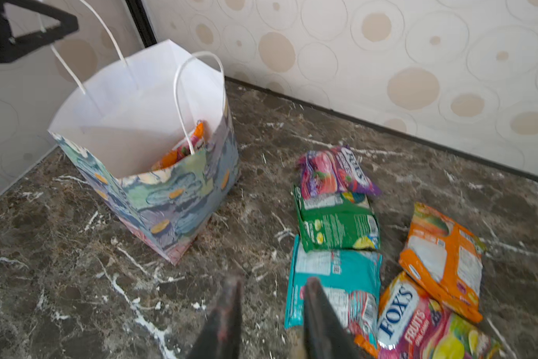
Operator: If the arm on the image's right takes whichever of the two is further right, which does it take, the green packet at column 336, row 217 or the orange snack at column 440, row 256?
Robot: the orange snack
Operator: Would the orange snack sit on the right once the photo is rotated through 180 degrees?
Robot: no
